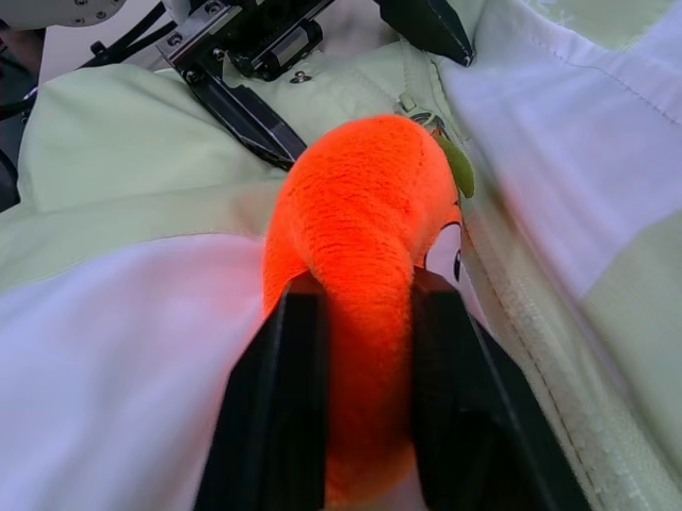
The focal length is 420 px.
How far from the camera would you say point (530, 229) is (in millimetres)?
110

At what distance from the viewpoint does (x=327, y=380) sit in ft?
0.208

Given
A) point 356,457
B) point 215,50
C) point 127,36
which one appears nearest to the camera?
point 356,457

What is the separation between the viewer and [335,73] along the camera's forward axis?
0.177 m

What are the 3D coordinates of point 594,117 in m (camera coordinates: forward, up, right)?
(0.112, 0.037, 0.070)

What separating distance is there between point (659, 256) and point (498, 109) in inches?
2.59

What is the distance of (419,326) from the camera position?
0.072 metres

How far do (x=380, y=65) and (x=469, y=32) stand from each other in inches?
1.43

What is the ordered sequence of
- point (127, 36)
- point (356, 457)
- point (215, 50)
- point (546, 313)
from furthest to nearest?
point (127, 36) → point (215, 50) → point (546, 313) → point (356, 457)

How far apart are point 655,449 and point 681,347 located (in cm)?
2.0

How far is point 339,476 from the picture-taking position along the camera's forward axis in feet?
0.242

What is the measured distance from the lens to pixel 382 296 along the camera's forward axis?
0.075 meters

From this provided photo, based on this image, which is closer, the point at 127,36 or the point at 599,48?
the point at 599,48

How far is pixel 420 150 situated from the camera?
9.1 cm

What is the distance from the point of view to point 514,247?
114 mm

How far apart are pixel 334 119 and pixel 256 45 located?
0.157ft

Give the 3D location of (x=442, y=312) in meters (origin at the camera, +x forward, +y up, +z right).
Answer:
(0.069, -0.009, 0.018)

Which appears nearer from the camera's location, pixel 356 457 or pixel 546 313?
pixel 356 457

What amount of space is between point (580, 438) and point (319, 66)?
164 mm

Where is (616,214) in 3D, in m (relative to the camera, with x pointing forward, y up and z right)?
(0.097, 0.010, 0.066)

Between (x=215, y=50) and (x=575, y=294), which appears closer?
(x=575, y=294)

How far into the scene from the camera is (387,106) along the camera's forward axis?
161 millimetres
